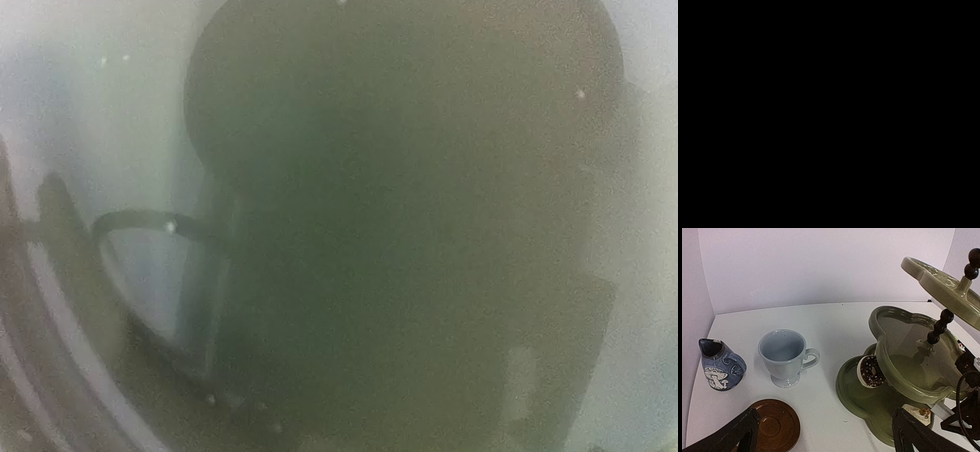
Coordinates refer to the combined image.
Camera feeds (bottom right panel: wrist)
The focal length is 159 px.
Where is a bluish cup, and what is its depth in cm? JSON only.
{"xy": [782, 356], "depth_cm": 32.5}
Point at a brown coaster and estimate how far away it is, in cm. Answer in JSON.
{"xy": [775, 424], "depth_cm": 24.2}
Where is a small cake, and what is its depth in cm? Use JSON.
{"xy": [917, 411], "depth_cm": 25.1}
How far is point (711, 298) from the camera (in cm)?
45.1
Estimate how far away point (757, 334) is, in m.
0.43
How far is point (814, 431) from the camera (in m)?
0.25
